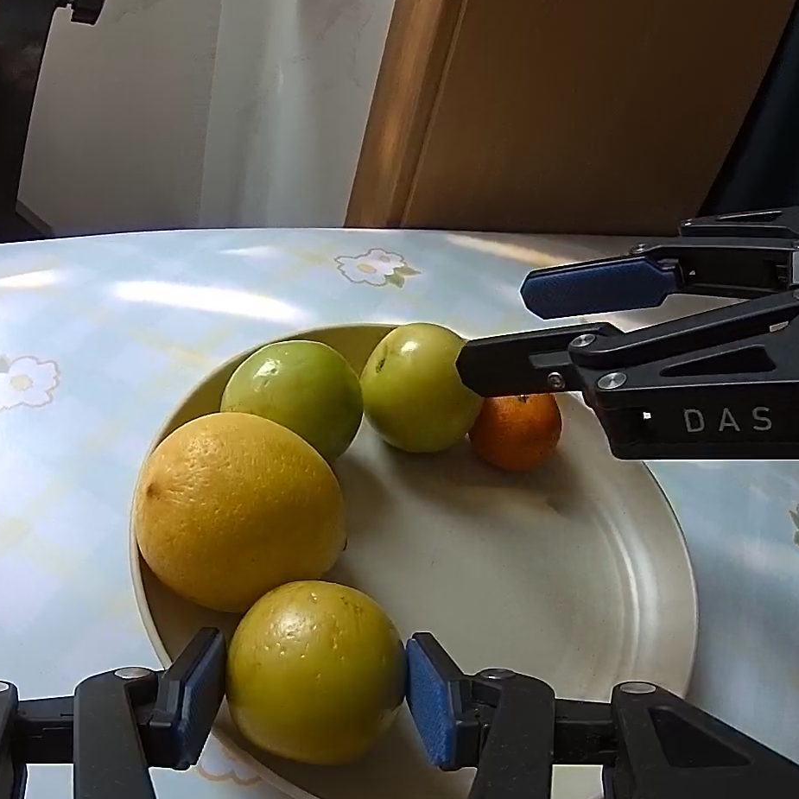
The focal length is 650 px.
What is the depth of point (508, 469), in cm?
24.7
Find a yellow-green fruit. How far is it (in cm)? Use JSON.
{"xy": [313, 670], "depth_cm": 14.2}
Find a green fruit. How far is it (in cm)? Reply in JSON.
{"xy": [294, 399], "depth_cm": 20.4}
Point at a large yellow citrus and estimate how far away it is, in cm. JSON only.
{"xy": [235, 514], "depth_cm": 16.2}
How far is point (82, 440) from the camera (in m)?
0.236
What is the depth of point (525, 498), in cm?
24.8
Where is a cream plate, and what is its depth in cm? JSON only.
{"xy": [583, 597], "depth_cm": 22.4}
